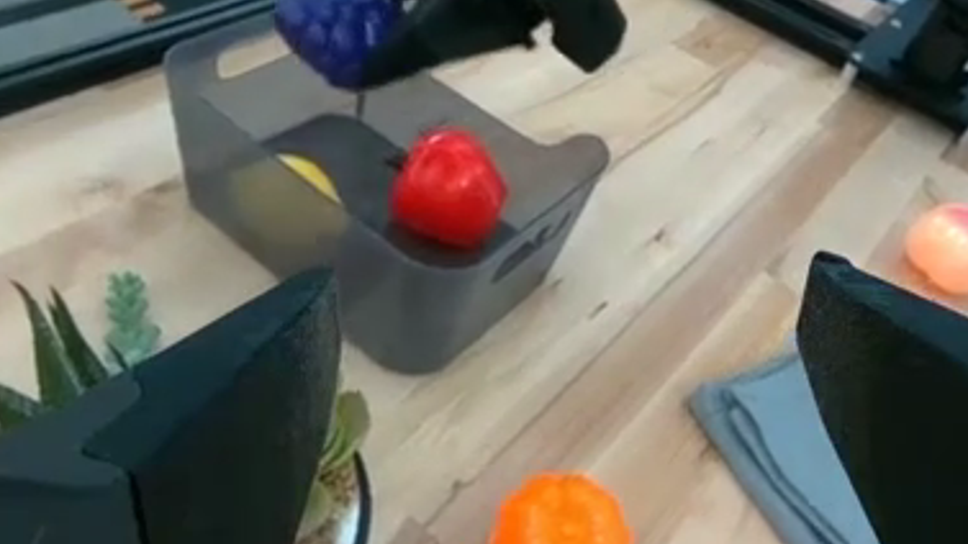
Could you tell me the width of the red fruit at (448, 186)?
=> 57 millimeters
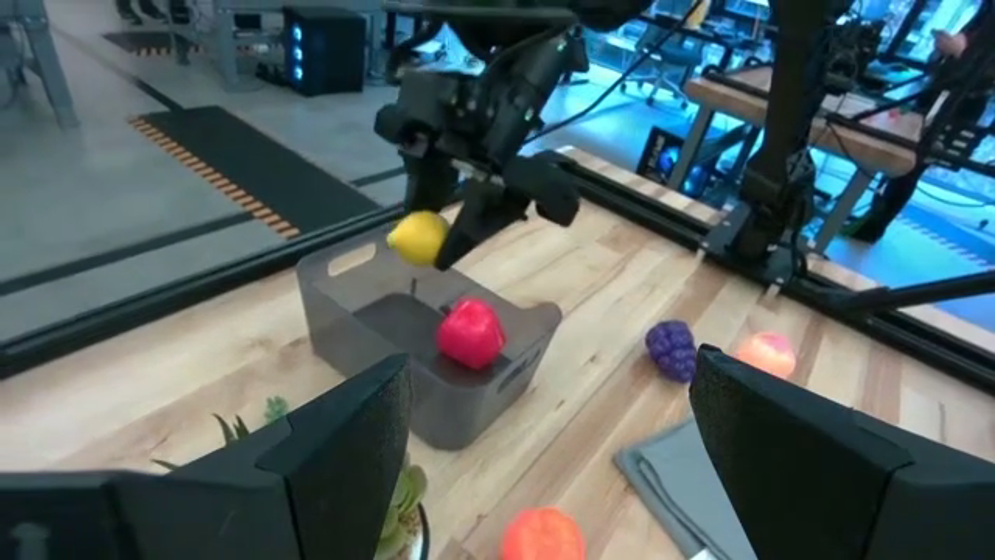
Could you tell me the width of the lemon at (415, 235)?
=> 38 millimeters
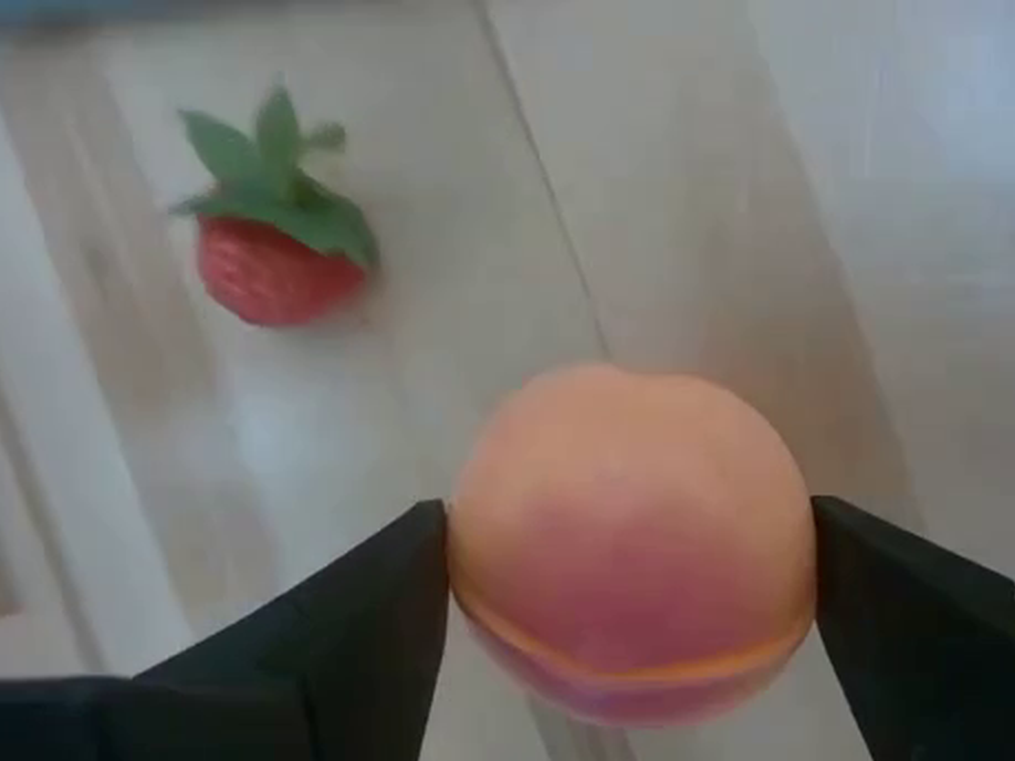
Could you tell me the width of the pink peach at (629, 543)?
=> 48 millimeters
